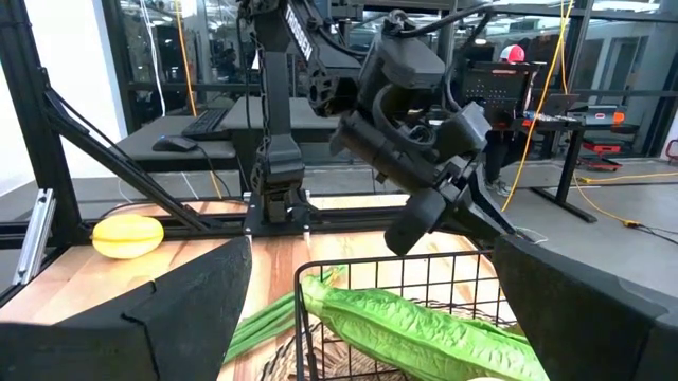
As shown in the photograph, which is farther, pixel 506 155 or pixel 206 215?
pixel 506 155

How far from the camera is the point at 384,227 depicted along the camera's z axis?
672 mm

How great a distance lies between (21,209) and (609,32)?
541.2 cm

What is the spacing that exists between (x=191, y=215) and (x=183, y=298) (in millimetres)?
590

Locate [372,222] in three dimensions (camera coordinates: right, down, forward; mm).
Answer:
(52, 65, 672)

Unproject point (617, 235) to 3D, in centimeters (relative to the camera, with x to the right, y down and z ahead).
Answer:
(192.1, 32.6, 240.8)

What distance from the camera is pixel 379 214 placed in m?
0.706

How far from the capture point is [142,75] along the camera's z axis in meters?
3.187

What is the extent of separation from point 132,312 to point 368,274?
1.609 feet

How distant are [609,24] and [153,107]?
15.312 feet

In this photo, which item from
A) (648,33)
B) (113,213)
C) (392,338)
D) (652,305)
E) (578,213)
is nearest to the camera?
(652,305)

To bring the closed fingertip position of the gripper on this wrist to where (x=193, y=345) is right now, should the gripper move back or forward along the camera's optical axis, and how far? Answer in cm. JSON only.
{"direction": "back", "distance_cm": 3.6}

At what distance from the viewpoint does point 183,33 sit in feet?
10.172

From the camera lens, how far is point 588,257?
6.976 ft

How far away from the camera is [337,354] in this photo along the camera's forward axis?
381 mm

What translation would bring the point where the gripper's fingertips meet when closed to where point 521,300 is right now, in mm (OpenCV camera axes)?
(37, 11, -17)

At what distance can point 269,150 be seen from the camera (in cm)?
57.4

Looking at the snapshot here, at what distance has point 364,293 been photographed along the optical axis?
0.302 meters

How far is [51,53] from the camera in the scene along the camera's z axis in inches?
100.66

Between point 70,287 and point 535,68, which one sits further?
point 535,68

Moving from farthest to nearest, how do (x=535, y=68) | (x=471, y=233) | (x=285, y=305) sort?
(x=535, y=68), (x=285, y=305), (x=471, y=233)

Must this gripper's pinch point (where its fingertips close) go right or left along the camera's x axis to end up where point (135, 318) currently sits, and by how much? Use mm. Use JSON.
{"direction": "left", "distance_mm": 47}

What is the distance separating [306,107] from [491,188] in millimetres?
2287

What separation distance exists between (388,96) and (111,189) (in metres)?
3.142

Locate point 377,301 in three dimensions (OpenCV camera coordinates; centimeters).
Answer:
(2.7, 9.5, 29.4)

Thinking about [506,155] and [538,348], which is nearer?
[538,348]

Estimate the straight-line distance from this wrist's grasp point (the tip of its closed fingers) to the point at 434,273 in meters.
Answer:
0.464
